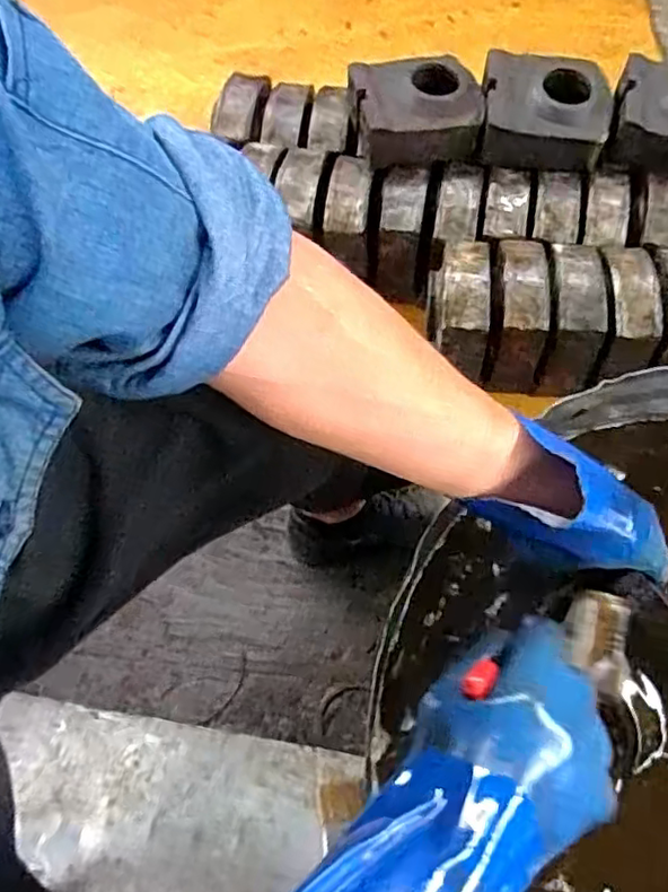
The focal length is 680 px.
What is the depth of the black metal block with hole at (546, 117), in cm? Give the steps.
Endpoints: (485, 110), (612, 110)
True span ≈ 19.3 cm
Apparent span = 612 - 485 = 127 px
Depth = focal length * true span / apparent span = 680 * 19.3 / 127 = 103.3 cm
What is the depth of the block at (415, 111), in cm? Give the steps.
Endpoints: (355, 111), (484, 111)
True span ≈ 19.5 cm
Apparent span = 484 - 355 = 129 px
Depth = focal length * true span / apparent span = 680 * 19.5 / 129 = 102.8 cm
